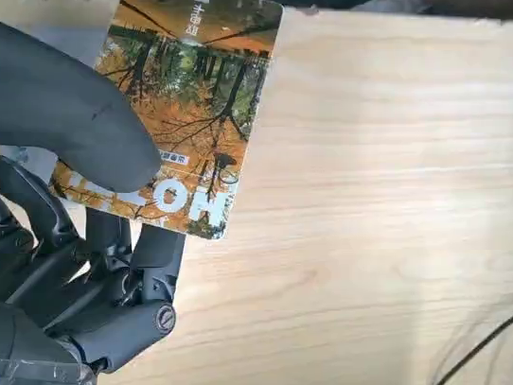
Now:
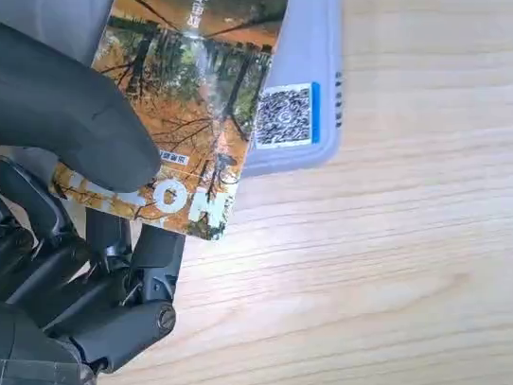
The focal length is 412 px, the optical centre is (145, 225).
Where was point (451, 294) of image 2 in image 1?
[300, 292]
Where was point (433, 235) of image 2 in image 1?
[290, 249]
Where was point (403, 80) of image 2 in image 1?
[275, 142]
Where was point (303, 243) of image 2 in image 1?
[202, 251]
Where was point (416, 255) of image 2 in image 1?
[279, 264]
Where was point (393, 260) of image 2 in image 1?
[263, 266]
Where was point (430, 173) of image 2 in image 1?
[290, 207]
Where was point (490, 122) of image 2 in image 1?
[328, 176]
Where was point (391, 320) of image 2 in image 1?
[260, 309]
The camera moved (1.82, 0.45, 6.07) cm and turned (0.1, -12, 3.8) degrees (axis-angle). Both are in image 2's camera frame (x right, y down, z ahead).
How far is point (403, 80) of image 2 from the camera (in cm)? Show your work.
In image 1: (275, 142)
Lens distortion: small
With the camera's turn undone = (275, 142) rotated by (-0.1, 12, -3.8) degrees = (371, 123)
Shift in y = 123 - 80 = 43 px
Pixels from centre = 123 - 225 = -102 px
Depth = (focal length * move down - pixels from centre * move ahead) / shift = (412 * 0.45 - (-102) * 6.07) / 43 = (185.4 - (-619.14)) / 43 = 804.54 / 43 = 18.7 cm
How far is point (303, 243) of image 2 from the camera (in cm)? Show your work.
In image 1: (202, 251)
Lens distortion: small
With the camera's turn undone = (202, 251) rotated by (-0.1, 12, -3.8) degrees = (296, 246)
Shift in x = 296 - 303 = -7 px, too small to triangulate
Estimated depth: about 20.0 cm
